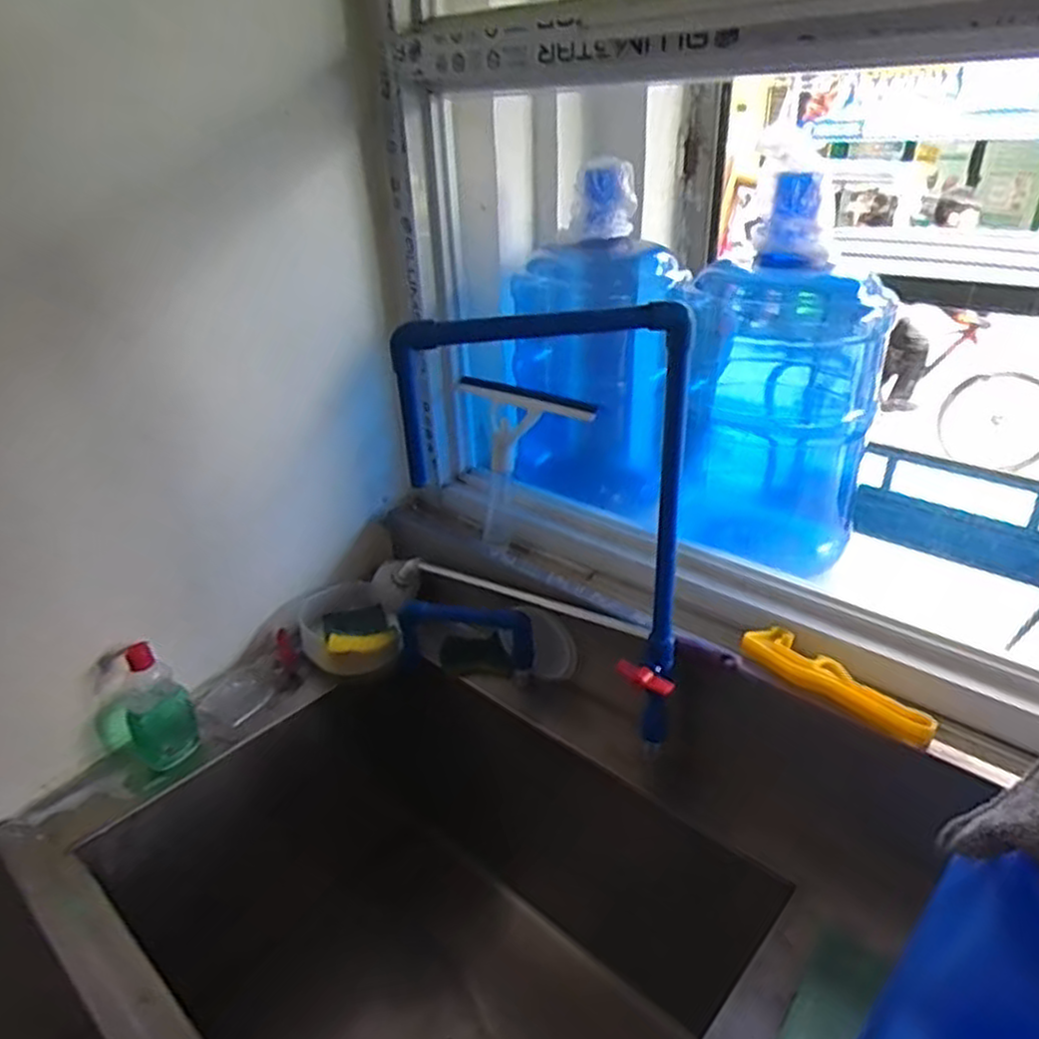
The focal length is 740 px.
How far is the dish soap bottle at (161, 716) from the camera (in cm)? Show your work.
Edges: (144, 642), (168, 772)
Actual size ≈ 15.6 cm
Apparent size = sqrt((168 - 144)^2 + (772 - 642)^2) = 132 px
Distance = focal length * actual size / apparent size = 740 * 15.6 / 132 = 87.5 cm
